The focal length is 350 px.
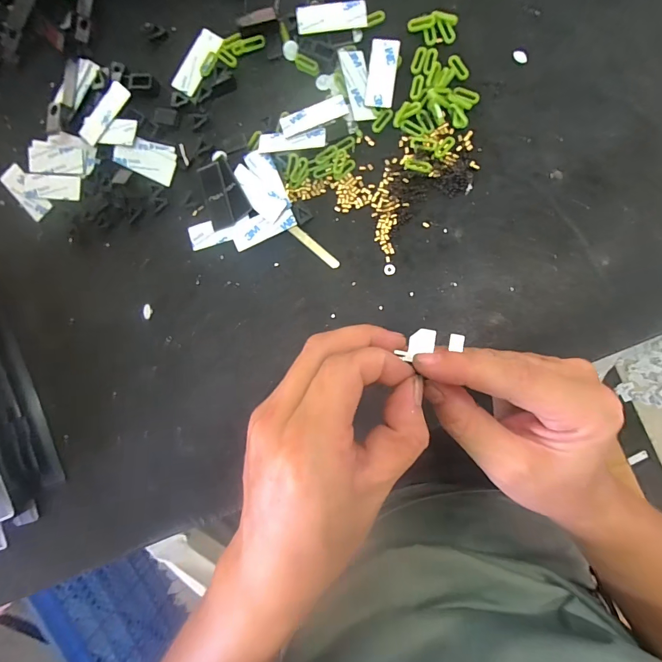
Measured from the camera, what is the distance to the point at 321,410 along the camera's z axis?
0.152 meters

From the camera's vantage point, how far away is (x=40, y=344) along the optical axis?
0.296 m

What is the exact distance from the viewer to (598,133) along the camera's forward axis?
0.249 meters

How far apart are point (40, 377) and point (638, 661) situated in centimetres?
45.7

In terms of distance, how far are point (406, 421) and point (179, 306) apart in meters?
0.208

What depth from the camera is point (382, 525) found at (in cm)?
32.8

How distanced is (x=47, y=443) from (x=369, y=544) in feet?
0.975

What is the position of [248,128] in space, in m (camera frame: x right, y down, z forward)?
(-0.065, -0.161, 0.277)

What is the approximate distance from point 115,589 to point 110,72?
838 mm

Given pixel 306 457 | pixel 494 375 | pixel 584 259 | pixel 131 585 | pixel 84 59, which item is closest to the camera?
pixel 306 457

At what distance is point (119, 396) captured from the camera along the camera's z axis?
0.294 metres

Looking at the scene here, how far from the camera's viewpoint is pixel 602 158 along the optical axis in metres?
0.249

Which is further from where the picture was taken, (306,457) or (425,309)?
(425,309)

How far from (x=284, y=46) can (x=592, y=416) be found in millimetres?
321

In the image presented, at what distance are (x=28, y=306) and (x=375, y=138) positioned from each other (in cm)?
31.9

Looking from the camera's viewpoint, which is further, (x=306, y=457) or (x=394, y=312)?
(x=394, y=312)

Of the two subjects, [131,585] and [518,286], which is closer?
[518,286]

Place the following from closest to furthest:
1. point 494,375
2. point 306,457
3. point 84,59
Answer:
point 306,457 < point 494,375 < point 84,59

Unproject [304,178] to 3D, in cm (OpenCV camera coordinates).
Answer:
(-2.1, -11.8, 26.9)

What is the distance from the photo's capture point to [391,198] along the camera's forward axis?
26.3cm

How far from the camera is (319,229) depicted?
0.271m

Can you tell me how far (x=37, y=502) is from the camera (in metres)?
0.295

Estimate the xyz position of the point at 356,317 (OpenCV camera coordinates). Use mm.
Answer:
(20, -11, 271)
